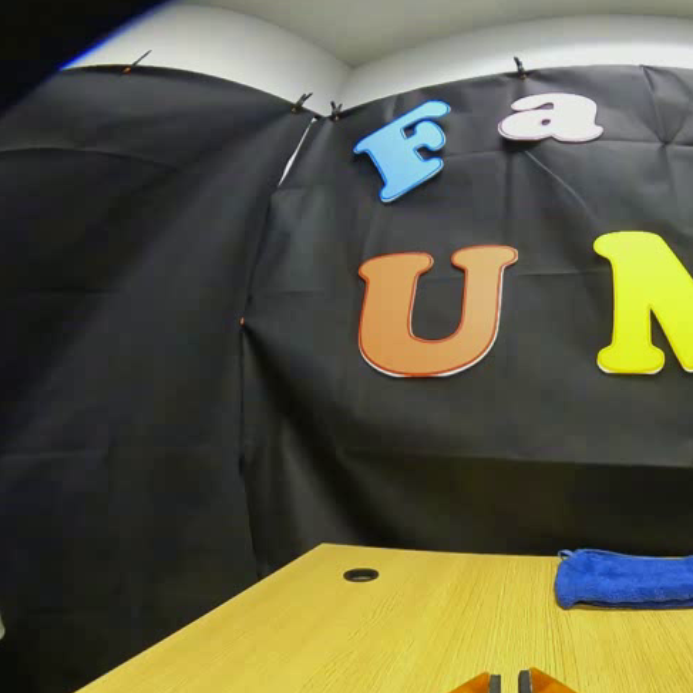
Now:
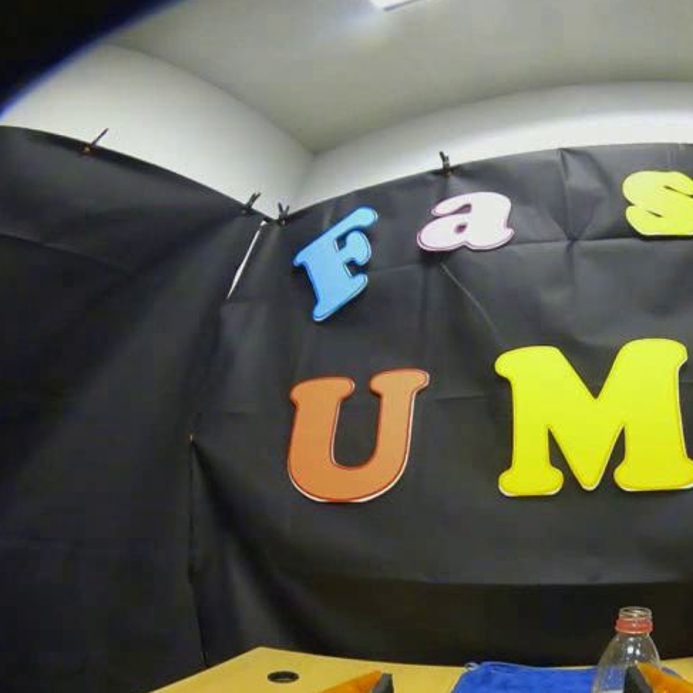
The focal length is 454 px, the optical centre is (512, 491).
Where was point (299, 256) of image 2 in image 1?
[360, 144]
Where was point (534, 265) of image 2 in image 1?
[627, 159]
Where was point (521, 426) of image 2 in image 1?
[622, 304]
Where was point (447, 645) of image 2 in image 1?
[534, 531]
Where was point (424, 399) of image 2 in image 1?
[514, 274]
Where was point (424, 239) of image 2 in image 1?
[506, 129]
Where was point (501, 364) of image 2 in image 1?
[600, 245]
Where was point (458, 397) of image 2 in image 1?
[552, 274]
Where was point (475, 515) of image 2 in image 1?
[571, 391]
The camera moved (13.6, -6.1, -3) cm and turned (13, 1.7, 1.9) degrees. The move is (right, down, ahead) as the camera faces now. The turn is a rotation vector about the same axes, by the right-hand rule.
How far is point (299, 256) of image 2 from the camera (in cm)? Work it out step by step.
Match in image 1: (360, 144)
Lens distortion: too large to triangulate
Depth by eye ≈ 95.6 cm
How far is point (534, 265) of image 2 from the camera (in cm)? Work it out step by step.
Match in image 1: (627, 159)
Lens distortion: too large to triangulate
Depth by eye ≈ 83.6 cm
